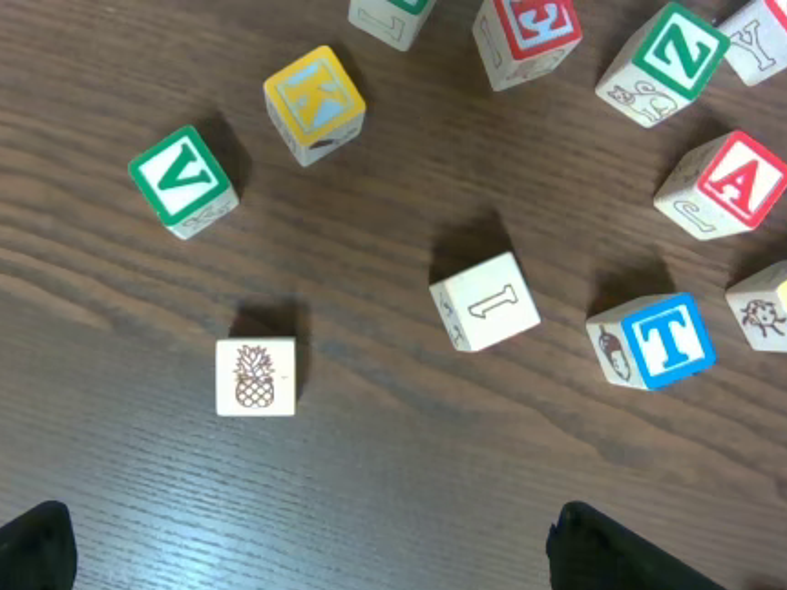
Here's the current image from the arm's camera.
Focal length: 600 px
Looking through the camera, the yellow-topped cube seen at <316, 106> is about 9.0 inches away.
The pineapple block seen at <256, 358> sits 5.3 inches from the gripper's fingertips.
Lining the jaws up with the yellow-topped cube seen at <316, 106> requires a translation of 0.2 inches right and 1.9 inches up.
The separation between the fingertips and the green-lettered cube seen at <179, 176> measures 6.7 inches.
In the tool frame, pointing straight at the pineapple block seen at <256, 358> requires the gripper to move down.
